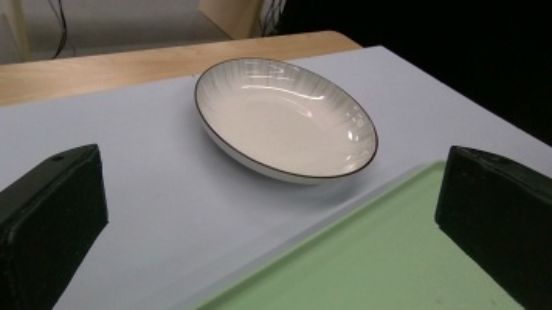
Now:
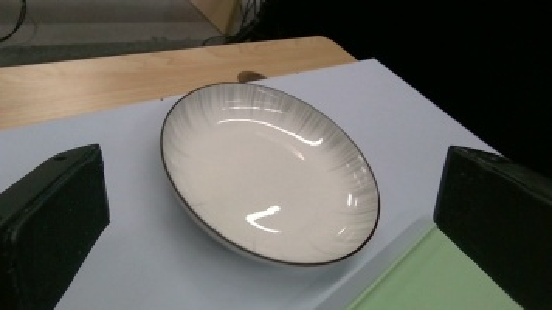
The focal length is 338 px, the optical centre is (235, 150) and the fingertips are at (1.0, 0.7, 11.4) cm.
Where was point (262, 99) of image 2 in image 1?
[276, 70]
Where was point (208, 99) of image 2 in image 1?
[231, 70]
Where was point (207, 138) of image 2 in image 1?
[230, 100]
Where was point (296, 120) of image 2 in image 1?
[307, 85]
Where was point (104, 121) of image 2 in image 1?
[147, 90]
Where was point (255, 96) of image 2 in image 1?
[270, 68]
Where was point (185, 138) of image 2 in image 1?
[213, 99]
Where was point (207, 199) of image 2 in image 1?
[235, 140]
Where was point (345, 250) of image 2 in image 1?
[350, 169]
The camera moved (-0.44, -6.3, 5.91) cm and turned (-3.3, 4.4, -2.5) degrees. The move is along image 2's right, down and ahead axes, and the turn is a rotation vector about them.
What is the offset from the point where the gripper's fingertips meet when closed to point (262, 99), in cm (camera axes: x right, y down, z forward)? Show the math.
In image 1: (276, 70)
Lens distortion: small
Without the rotation = (276, 70) rotated by (3.3, -4.4, 2.5) degrees = (254, 51)
Parallax in y = 51 - 99 = -48 px
Pixels from centre = 51 - 150 = -99 px
Depth = (focal length · move down - pixels from centre · move ahead) / parallax = (338 · (-6.3) - (-99) · 5.91) / (-48) = (-2129.4 - (-585.09)) / (-48) = -1544.31 / (-48) = 32.2 cm
Right of the camera = (x - centre x) · depth / focal length = (262 - 235) · 32.2 / 338 = 2.6 cm
Down from the camera = (y - centre y) · depth / focal length = (99 - 150) · 32.2 / 338 = -4.9 cm
Offset = (right, down, depth) - fingertips = (2.6, -4.9, 32.2) - (1.0, 0.7, 11.4) = (1.6, -5.6, 20.8) cm
Between the fingers? no
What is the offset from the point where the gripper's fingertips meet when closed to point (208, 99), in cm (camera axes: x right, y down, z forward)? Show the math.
In image 1: (231, 70)
Lens distortion: small
Without the rotation = (231, 70) rotated by (3.3, -4.4, 2.5) degrees = (209, 48)
Parallax in y = 48 - 99 = -51 px
Pixels from centre = 48 - 150 = -102 px
Depth = (focal length · move down - pixels from centre · move ahead) / parallax = (338 · (-6.3) - (-102) · 5.91) / (-51) = (-2129.4 - (-602.82)) / (-51) = -1526.58 / (-51) = 29.9 cm
Right of the camera = (x - centre x) · depth / focal length = (208 - 235) · 29.9 / 338 = -2.4 cm
Down from the camera = (y - centre y) · depth / focal length = (99 - 150) · 29.9 / 338 = -4.5 cm
Offset = (right, down, depth) - fingertips = (-2.4, -4.5, 29.9) - (1.0, 0.7, 11.4) = (-3.4, -5.2, 18.5) cm
Between the fingers? no
